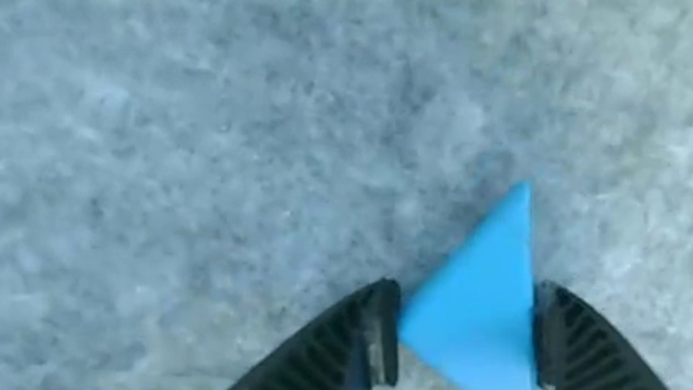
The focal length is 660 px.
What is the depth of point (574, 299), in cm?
11.9
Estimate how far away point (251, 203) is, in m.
0.129
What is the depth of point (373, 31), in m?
0.123
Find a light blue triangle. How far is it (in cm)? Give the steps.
Location: (486, 271)
Endpoints: (401, 318), (533, 313)
Span in pixels = √((533 − 401)² + (318 − 313)²) = 132 px
True span ≈ 2.5 cm
Distance from the camera = focal length × true span / span in pixels = 660 × 2.5 / 132 = 12.5 cm
